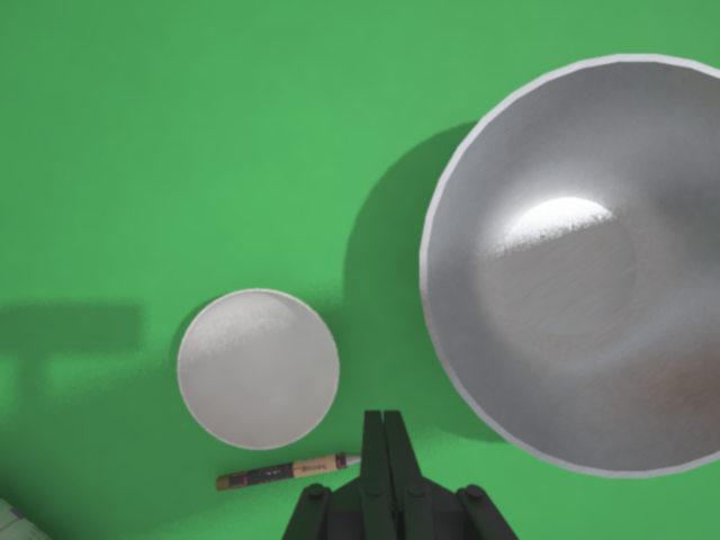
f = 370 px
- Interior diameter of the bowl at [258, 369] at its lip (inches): 3.1
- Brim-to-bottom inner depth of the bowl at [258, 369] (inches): 0.9
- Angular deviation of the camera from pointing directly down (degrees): 2
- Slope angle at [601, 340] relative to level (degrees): 9
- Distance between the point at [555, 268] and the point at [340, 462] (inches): 6.2
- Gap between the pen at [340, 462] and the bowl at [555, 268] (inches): 2.9
